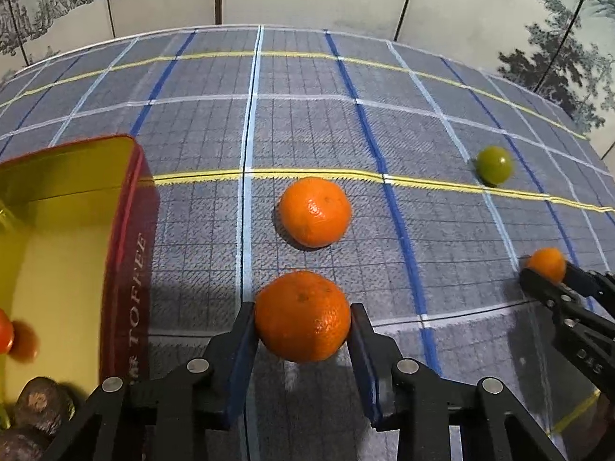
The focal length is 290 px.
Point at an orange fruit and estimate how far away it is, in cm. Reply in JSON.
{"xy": [301, 310], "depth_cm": 10.4}
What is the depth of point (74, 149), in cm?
14.1
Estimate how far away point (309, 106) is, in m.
0.255
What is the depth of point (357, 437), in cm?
12.0
